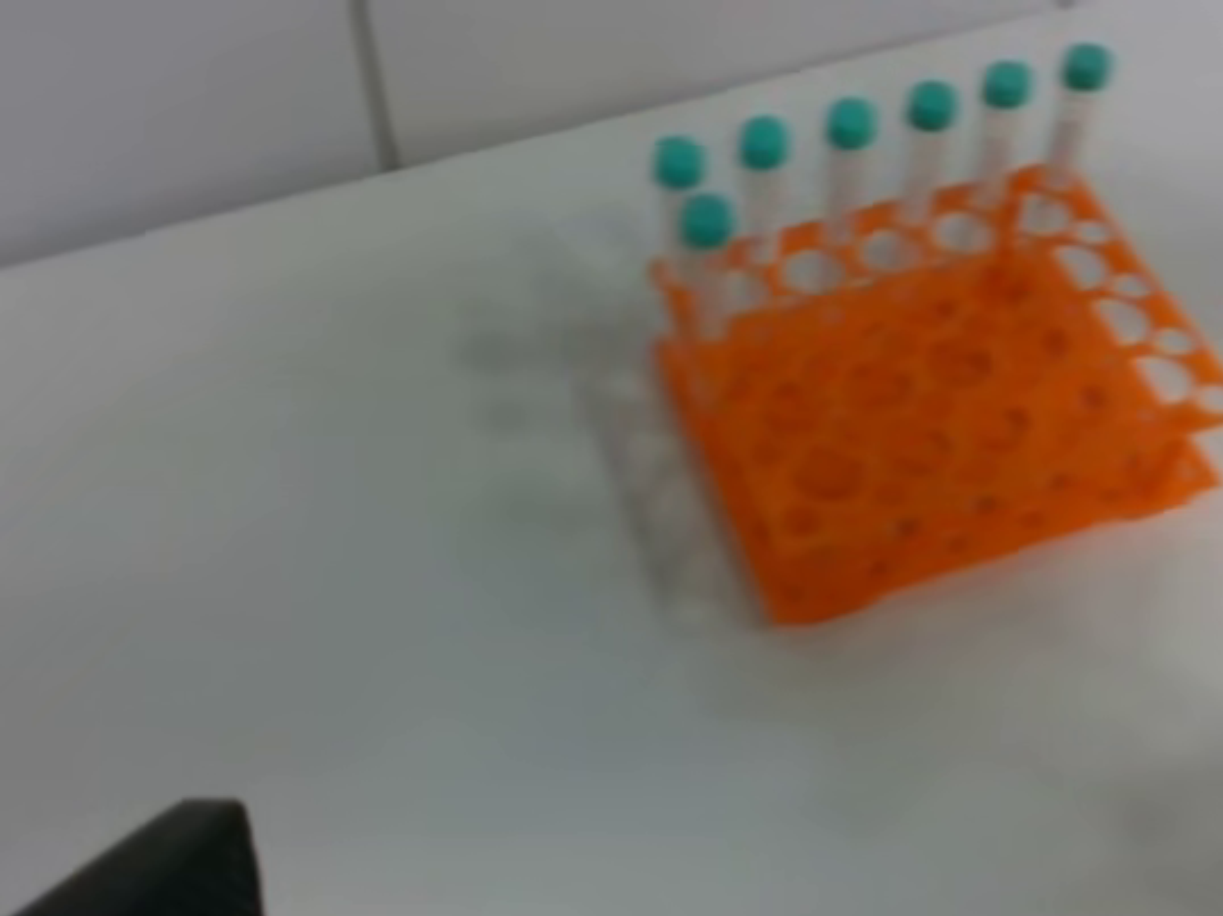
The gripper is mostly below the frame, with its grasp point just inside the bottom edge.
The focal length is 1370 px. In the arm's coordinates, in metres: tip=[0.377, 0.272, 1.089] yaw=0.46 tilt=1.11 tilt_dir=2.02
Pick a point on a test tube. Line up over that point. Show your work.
Test tube: at (764, 142)
Where the gripper would land: below the picture
Gap right in the picture ≈ 0.012 m
Gap up in the picture ≈ 0.382 m
Picture right, in the arm's axes = (cos(yaw), sin(yaw)) = (cos(0.46), sin(0.46)) = (0.896, 0.444)
Picture up, in the arm's axes = (-sin(yaw), cos(yaw)) = (-0.444, 0.896)
Move = gap right × picture right + gap up × picture up = 0.012 × (0.896, 0.444) + 0.382 × (-0.444, 0.896) = (-0.159, 0.348) m
New position = tip + move = (0.377, 0.272) + (-0.159, 0.348) = (0.218, 0.620) m
Length of the move = √((-0.159)² + 0.348²) = 0.383 m
Already lined up (within 0.02 m)? 0.383 ≥ 0.02, so no
